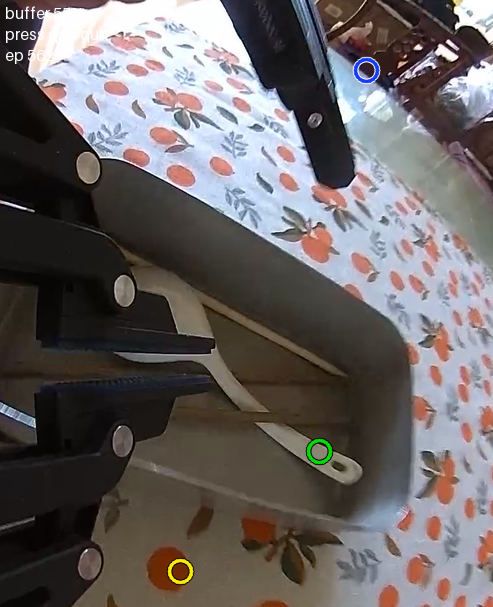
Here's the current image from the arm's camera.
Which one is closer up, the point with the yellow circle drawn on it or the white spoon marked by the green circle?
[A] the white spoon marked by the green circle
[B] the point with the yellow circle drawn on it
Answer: B
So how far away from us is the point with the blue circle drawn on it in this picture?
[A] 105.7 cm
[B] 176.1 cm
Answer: A
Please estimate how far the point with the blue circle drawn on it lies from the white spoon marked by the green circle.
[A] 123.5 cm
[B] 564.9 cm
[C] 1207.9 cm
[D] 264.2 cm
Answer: A
